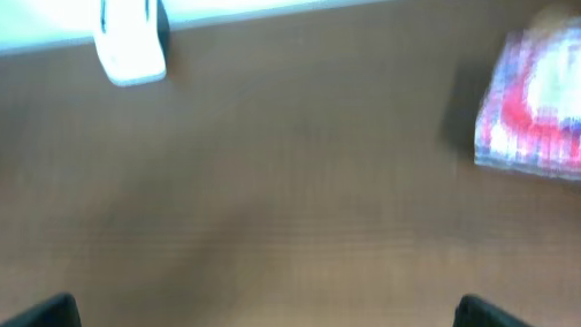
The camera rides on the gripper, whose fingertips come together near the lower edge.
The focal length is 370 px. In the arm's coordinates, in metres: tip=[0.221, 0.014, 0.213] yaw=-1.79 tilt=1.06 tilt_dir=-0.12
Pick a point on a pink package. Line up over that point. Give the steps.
Pink package: at (556, 116)
Where the gripper would land: below the picture
Offset right in the picture ≈ 0.216 m
Offset up in the picture ≈ 0.190 m
Picture right, in the arm's axes = (cos(yaw), sin(yaw)) = (cos(-1.79), sin(-1.79)) = (-0.217, -0.976)
Picture up, in the arm's axes = (-sin(yaw), cos(yaw)) = (0.976, -0.217)
Move = offset right · picture right + offset up · picture up = 0.216 · (-0.217, -0.976) + 0.190 · (0.976, -0.217) = (0.139, -0.252) m
Goal = tip + move = (0.221, 0.014) + (0.139, -0.252) = (0.360, -0.238) m
Distance to move = √(0.139² + (-0.252)²) = 0.288 m
Already lined up (within 0.02 m)? 0.288 ≥ 0.02, so no
